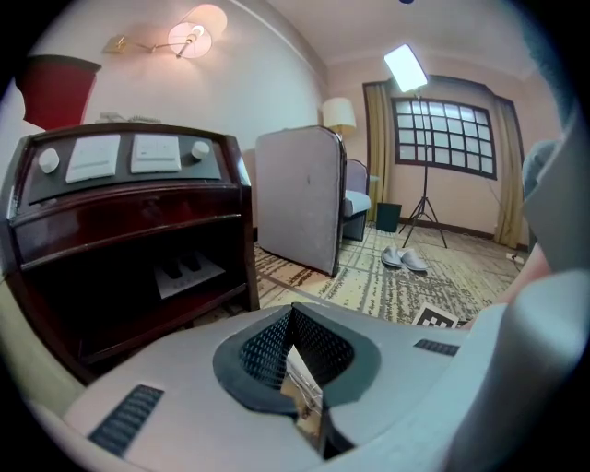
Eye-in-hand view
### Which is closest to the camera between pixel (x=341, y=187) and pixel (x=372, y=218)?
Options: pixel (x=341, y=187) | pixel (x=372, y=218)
pixel (x=341, y=187)

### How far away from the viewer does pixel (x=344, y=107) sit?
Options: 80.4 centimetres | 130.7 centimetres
130.7 centimetres

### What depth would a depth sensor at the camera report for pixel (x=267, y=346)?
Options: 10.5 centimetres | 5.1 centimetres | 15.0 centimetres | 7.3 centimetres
7.3 centimetres

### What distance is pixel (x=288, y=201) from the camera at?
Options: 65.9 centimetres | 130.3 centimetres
65.9 centimetres

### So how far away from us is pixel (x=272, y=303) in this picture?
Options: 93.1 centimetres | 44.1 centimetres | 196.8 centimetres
44.1 centimetres

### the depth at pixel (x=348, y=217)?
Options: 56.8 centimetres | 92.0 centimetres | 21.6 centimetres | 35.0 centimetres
56.8 centimetres

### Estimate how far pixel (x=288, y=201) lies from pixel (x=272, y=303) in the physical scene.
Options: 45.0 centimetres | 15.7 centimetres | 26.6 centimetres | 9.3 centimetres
45.0 centimetres

